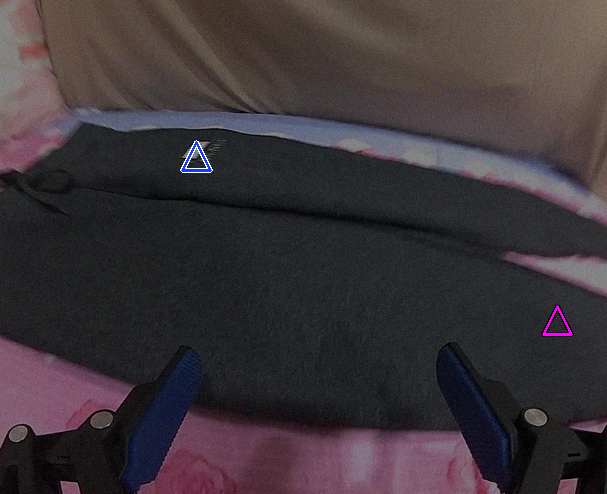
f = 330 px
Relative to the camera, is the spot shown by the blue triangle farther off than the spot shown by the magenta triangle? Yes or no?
Yes.
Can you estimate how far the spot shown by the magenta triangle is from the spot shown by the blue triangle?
About 39.7 cm.
